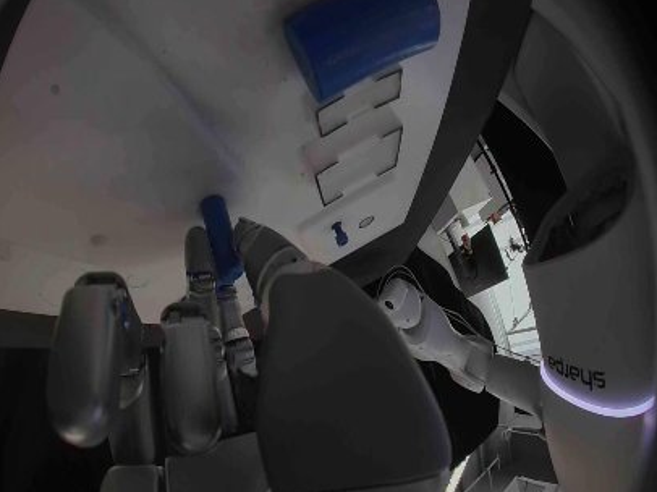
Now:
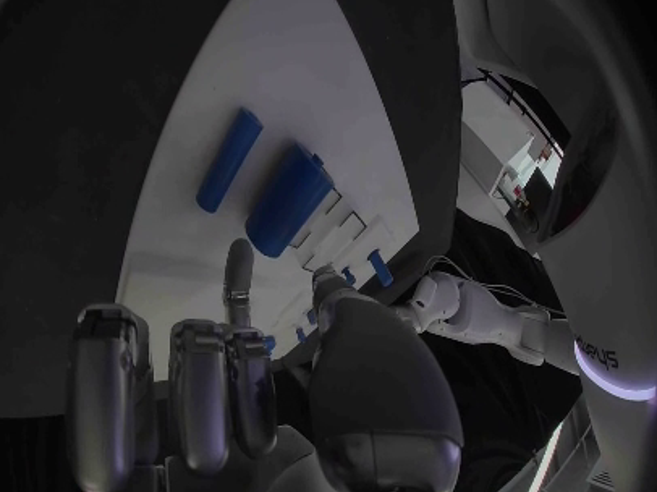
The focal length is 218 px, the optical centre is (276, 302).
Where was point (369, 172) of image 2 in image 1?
[416, 104]
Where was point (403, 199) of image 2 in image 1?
[416, 171]
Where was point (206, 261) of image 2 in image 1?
[185, 70]
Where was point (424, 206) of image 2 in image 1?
[420, 196]
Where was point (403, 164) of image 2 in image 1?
[437, 126]
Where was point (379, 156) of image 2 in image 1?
[431, 93]
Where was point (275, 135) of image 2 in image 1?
out of view
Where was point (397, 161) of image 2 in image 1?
[437, 116]
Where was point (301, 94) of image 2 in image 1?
out of view
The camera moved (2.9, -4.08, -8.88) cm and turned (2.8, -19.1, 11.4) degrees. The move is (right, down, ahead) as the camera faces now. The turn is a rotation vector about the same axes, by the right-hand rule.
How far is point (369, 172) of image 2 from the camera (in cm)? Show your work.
Match in image 1: (416, 104)
Lens distortion: too large to triangulate
Depth by eye ≈ 17.6 cm
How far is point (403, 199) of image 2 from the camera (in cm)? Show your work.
Match in image 1: (416, 171)
Lens distortion: too large to triangulate
Depth by eye ≈ 23.6 cm
